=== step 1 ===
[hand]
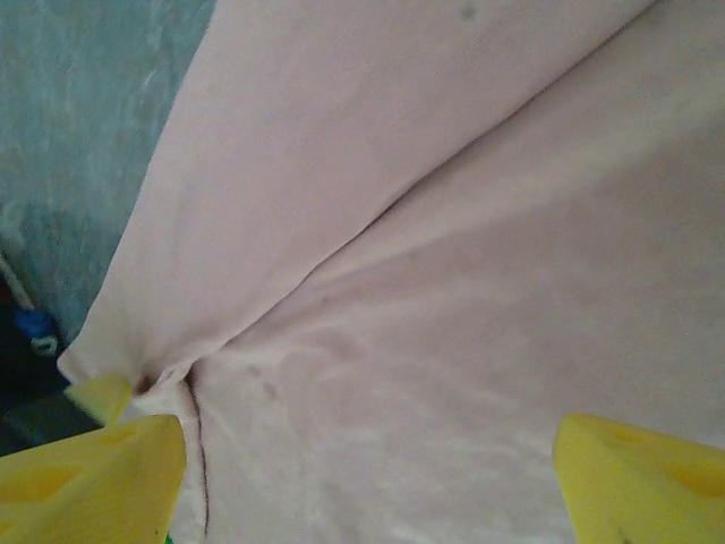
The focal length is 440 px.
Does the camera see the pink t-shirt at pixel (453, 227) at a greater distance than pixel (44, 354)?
no
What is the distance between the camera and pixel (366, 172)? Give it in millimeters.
around 166 mm
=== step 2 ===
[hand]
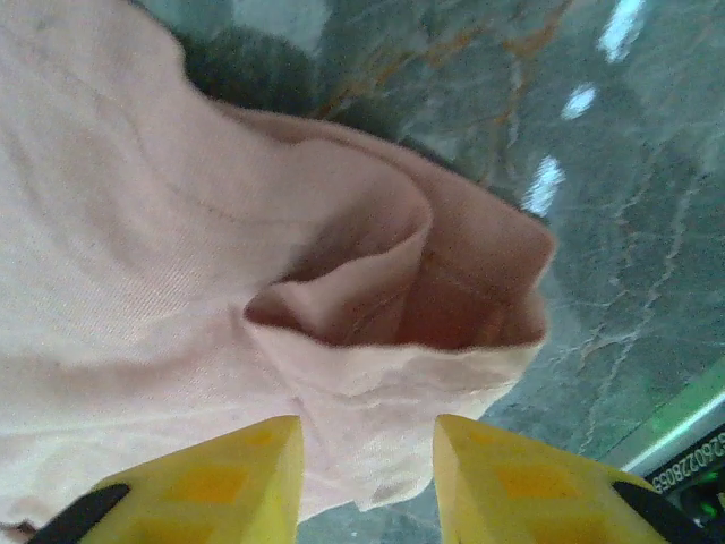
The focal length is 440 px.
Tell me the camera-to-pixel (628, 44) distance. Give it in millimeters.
around 72 mm
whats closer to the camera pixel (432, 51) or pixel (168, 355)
pixel (432, 51)
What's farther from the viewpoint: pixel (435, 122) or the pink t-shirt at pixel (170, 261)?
the pink t-shirt at pixel (170, 261)
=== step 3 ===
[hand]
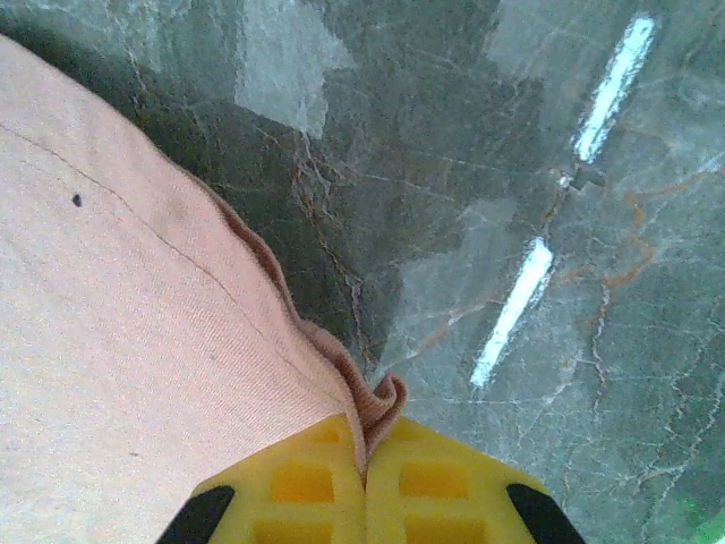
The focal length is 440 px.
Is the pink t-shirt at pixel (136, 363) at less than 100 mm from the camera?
no
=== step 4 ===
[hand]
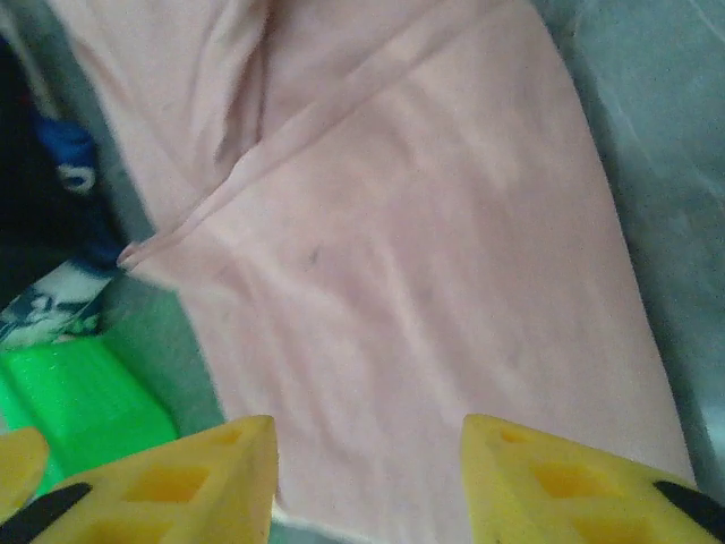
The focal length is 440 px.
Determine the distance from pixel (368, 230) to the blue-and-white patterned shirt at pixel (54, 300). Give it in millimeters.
around 337 mm
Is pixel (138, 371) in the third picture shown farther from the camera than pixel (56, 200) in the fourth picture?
no
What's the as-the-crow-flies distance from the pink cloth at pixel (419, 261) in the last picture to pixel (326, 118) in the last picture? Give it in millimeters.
around 64 mm
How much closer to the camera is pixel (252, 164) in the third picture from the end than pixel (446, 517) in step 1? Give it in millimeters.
109 mm
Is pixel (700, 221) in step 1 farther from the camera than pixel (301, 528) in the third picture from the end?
no
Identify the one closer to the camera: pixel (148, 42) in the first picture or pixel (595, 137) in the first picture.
pixel (595, 137) in the first picture
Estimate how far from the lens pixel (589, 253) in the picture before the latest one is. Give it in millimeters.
around 105 mm
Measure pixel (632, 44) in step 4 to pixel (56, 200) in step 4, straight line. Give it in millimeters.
around 358 mm
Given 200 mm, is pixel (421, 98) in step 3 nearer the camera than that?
yes
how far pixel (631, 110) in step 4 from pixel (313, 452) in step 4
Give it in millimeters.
around 197 mm
